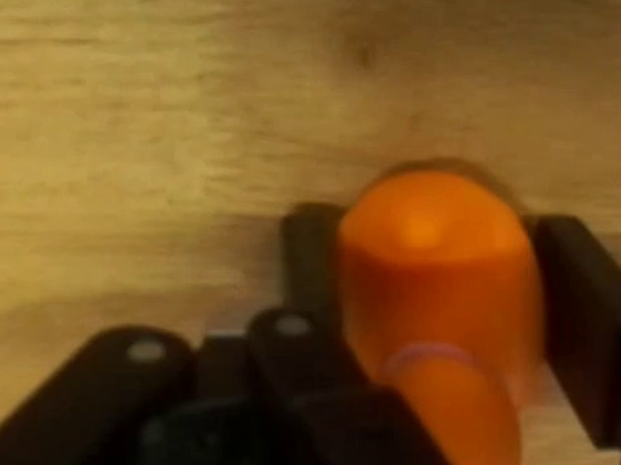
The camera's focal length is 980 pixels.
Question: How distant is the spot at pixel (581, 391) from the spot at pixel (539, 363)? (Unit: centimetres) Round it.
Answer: 1 cm

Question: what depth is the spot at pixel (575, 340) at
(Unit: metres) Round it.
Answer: 0.15 m

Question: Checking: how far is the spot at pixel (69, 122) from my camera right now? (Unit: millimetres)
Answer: 166 mm

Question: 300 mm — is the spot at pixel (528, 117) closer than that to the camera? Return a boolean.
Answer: true

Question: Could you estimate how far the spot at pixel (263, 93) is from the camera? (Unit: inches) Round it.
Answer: 6 in

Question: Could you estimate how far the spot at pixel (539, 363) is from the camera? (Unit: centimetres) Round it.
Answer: 16 cm

